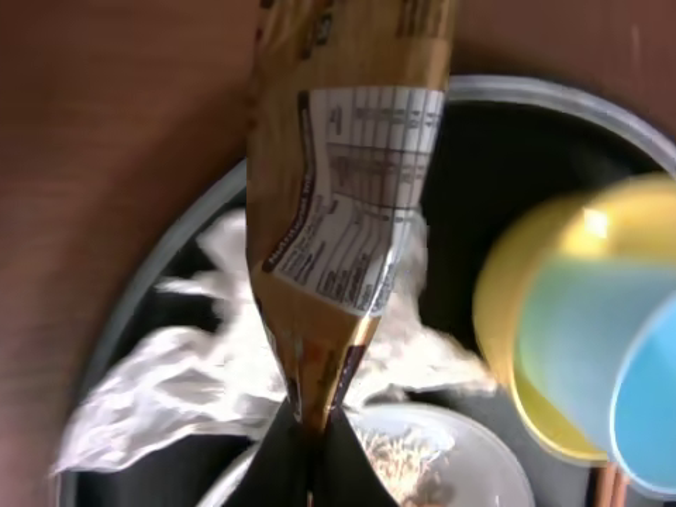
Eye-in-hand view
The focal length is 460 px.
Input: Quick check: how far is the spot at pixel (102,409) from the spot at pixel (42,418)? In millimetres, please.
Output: About 39 millimetres
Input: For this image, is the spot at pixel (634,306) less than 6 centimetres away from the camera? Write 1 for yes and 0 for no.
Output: 0
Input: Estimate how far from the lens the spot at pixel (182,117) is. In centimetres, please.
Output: About 17.5 centimetres
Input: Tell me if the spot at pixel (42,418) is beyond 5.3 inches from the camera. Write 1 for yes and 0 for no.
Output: 1
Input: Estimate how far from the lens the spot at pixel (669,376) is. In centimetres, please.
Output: About 17.8 centimetres
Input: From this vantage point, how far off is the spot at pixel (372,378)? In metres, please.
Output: About 0.189 metres
